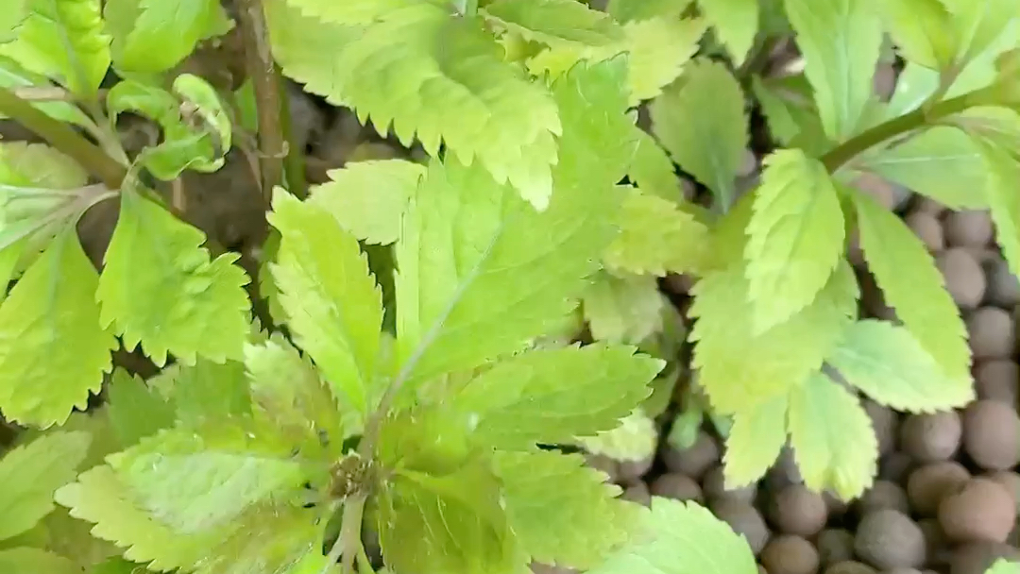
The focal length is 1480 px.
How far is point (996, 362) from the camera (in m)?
0.418
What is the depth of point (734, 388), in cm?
34.3
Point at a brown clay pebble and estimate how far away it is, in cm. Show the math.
Position in the image: (692, 457)
Edge pixels: (666, 464), (718, 448)
Apparent size = sqrt((718 - 666)^2 + (464 - 448)^2) = 54 px
True size: about 1.5 cm
Distance from the camera = focal length * true size / apparent size = 1480 * 1.5 / 54 = 41.1 cm
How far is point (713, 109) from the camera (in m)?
0.387
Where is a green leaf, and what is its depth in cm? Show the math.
Position in the image: (509, 243)
Edge pixels: (405, 386), (622, 62)
Apparent size = sqrt((622 - 405)^2 + (386 - 62)^2) = 390 px
True size: about 7.0 cm
Distance from the camera = focal length * true size / apparent size = 1480 * 7.0 / 390 = 26.6 cm
